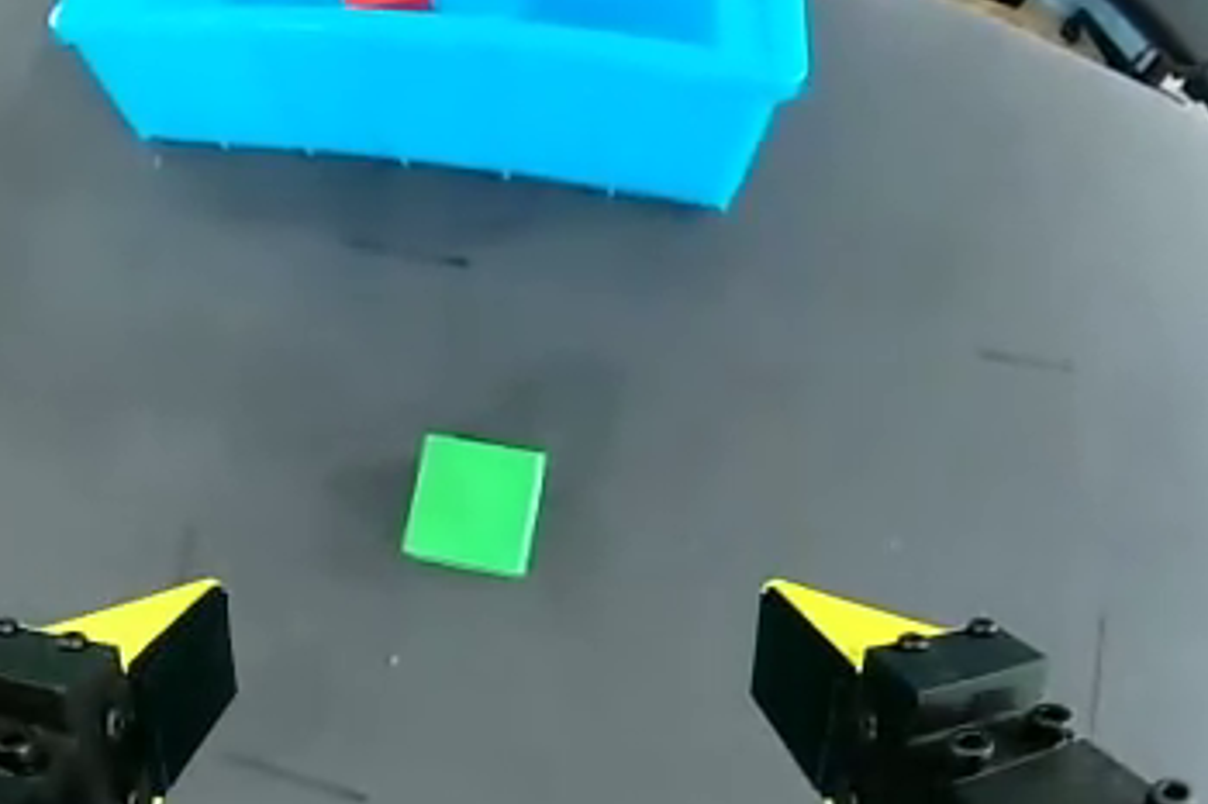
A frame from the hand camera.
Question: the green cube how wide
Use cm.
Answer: Roughly 2.9 cm

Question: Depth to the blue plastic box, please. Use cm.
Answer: Roughly 16.7 cm

